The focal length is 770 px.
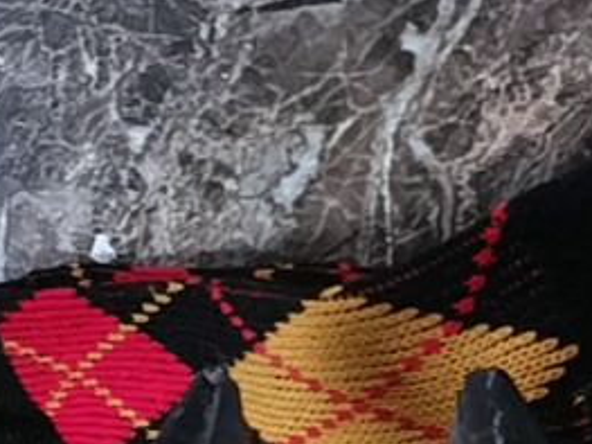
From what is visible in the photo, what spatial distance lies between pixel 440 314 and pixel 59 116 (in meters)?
0.101

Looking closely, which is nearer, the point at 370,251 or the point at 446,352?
the point at 446,352

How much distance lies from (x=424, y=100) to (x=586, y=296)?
0.046 m

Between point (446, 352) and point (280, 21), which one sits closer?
point (446, 352)

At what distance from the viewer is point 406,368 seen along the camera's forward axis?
0.349 ft

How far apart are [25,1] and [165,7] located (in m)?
0.043

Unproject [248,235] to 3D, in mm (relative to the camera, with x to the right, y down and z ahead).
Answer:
(-9, 3, 144)

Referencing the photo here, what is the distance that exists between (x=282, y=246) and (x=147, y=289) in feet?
0.086

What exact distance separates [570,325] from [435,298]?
1.9 centimetres

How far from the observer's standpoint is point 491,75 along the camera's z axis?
124 mm

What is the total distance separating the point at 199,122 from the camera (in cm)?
14.9

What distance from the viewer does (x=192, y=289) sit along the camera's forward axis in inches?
5.26

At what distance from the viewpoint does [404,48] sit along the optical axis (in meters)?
0.131

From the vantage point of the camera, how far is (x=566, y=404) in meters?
0.101

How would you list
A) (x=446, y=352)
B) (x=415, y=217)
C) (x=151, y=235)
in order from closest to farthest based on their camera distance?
(x=446, y=352) < (x=415, y=217) < (x=151, y=235)

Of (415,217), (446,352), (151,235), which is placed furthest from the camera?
(151,235)

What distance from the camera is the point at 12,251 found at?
172mm

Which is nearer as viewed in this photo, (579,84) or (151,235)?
(579,84)

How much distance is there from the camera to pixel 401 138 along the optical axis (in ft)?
0.430

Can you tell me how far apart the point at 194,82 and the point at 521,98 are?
0.064 m

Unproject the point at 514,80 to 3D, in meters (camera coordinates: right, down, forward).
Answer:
(0.036, -0.023, 0.122)

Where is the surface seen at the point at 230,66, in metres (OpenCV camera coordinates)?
(-0.013, -0.030, 0.146)

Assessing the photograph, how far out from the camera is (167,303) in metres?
0.136
